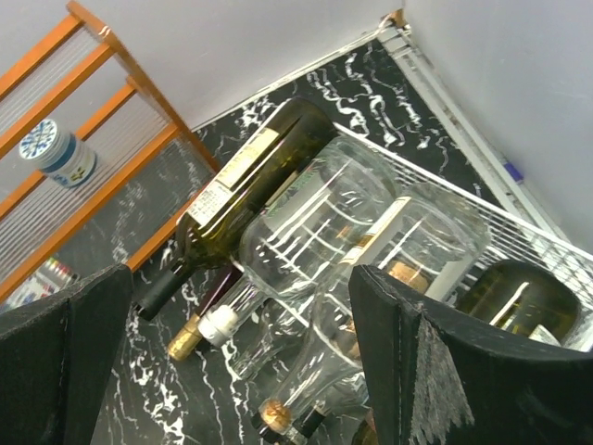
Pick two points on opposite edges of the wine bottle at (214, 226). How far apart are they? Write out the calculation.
Physical span: about 28.5 cm
Opposite edges: (140, 314), (316, 107)
Apparent span = sqrt((316 - 140)^2 + (314 - 107)^2) = 272 px
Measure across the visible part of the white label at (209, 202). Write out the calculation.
Physical span: about 4.5 cm
Opposite edges: (194, 219), (224, 186)
Apparent span = sqrt((224 - 194)^2 + (219 - 186)^2) = 45 px
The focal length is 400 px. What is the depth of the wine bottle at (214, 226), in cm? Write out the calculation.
Distance = focal length * physical span / apparent span = 400 * 28.5 / 272 = 41.9 cm
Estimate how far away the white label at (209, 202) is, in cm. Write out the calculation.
Distance = focal length * physical span / apparent span = 400 * 4.5 / 45 = 40.0 cm
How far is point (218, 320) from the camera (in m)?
0.37
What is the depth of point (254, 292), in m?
0.38
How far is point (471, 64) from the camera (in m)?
0.53
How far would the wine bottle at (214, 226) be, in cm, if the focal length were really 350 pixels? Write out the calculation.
Distance = focal length * physical span / apparent span = 350 * 28.5 / 272 = 36.7 cm
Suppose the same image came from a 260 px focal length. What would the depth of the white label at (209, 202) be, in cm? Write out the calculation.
Distance = focal length * physical span / apparent span = 260 * 4.5 / 45 = 26.0 cm
